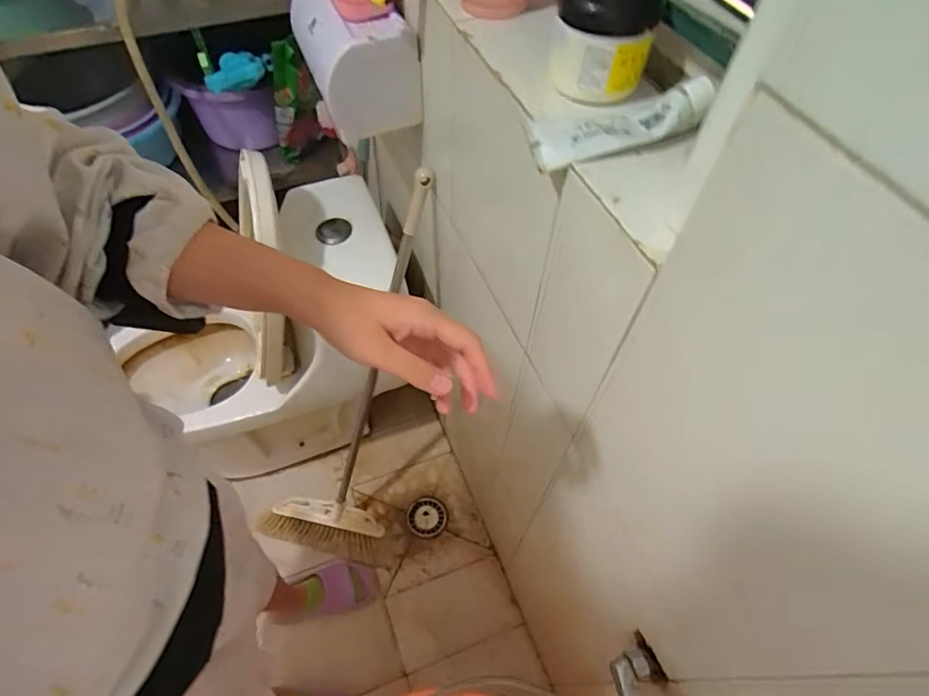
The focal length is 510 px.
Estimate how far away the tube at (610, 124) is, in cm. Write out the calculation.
Endpoints: (531, 149), (714, 97)
Real span ~ 15.2 cm
Span in pixels = sqrt((714 - 531)**2 + (149 - 97)**2) = 190 px
Distance from the camera = focal length * real span / span in pixels = 510 * 15.2 / 190 = 40.8 cm
